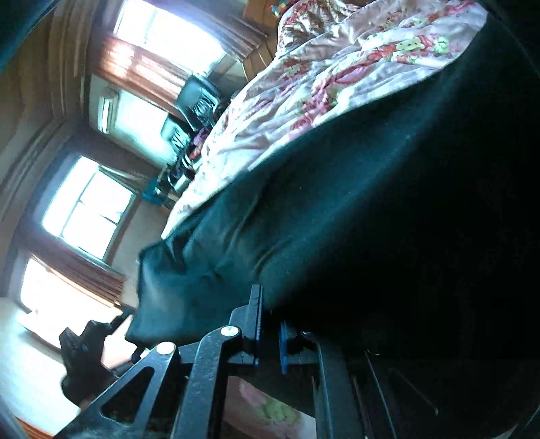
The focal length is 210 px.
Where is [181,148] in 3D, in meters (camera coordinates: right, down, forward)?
(-1.119, -1.139, 2.344)

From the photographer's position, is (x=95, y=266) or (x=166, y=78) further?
(x=95, y=266)

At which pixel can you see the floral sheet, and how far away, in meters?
(303, 94), 0.309 meters

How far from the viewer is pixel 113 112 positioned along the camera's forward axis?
2.00m

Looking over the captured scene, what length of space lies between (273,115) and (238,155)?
10.9 centimetres

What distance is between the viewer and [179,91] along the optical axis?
172.3 centimetres

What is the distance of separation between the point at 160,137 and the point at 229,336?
10.275 ft

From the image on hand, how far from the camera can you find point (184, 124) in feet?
6.71

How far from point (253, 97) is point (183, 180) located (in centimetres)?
186.0

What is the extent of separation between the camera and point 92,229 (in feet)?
8.23

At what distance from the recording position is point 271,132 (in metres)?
0.34

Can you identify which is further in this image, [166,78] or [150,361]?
[166,78]

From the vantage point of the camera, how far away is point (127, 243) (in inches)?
110.89

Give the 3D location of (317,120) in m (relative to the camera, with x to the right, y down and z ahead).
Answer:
(0.067, -0.157, 0.244)

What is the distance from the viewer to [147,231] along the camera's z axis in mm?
3026

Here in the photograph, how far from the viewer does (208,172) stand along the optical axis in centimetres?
41.9

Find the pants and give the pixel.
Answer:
[354,202]

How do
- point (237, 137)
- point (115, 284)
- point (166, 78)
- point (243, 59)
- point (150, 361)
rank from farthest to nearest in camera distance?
point (115, 284) > point (166, 78) > point (243, 59) > point (237, 137) > point (150, 361)

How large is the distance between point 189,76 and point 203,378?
2322mm
